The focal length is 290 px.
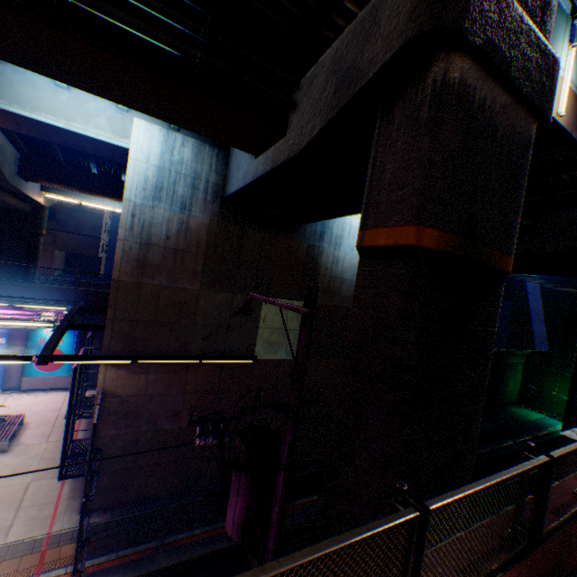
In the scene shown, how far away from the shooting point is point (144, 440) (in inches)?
466

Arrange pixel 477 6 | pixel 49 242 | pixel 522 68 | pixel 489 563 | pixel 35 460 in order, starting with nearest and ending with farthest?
pixel 489 563 → pixel 477 6 → pixel 522 68 → pixel 35 460 → pixel 49 242

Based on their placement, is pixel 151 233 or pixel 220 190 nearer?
pixel 151 233

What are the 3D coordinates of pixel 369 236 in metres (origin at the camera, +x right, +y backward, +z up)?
(1.51, -5.38, 0.97)

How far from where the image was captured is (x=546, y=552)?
13.1 feet

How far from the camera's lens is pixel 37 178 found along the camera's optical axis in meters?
18.0

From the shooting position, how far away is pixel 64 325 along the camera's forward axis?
1095 cm

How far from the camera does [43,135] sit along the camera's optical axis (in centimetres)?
1061

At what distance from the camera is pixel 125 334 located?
11.1 m

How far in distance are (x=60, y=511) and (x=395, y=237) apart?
15.2 metres

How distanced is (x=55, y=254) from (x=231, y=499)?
4196 cm

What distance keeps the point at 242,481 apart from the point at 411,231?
496cm

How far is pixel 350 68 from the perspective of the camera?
561cm

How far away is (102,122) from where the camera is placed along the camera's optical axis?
1016cm

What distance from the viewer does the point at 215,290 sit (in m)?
12.7

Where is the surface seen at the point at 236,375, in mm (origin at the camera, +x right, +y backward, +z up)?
(-2434, -13547, -4085)

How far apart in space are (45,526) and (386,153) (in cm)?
1591

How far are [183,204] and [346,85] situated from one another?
812 cm

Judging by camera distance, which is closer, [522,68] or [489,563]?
[489,563]

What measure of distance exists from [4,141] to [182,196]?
39.1ft

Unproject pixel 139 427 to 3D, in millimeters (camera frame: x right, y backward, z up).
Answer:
(-6049, -11695, -5647)

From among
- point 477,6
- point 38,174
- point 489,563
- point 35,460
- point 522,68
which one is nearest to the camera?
point 489,563
